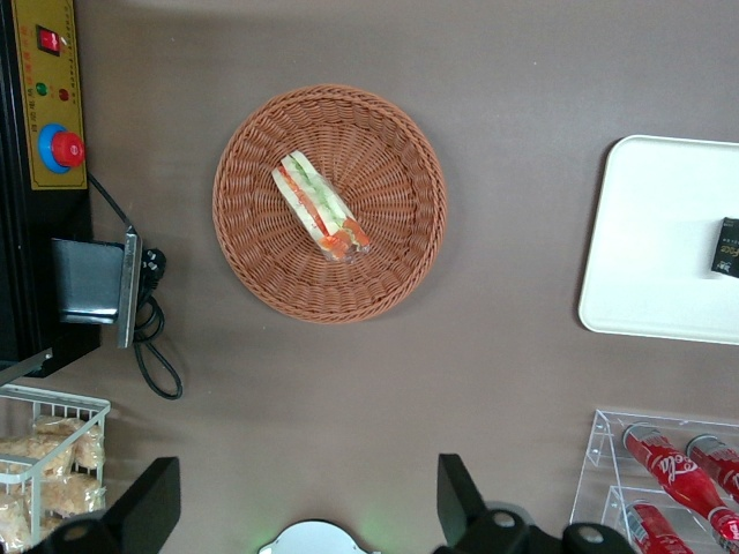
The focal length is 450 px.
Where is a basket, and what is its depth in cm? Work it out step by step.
Pixel: (393, 266)
Opposite edges: (329, 85), (329, 323)
Size in pixels = 323 - 85 = 238 px
True size ≈ 29.2 cm
Depth = focal length * true size / size in pixels = 450 * 29.2 / 238 = 55.2 cm
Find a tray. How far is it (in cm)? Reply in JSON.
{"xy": [647, 255], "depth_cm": 60.3}
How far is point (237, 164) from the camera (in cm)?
56.1
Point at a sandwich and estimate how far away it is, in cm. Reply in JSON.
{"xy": [321, 208], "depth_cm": 50.4}
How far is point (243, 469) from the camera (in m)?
0.705
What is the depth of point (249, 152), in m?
0.565
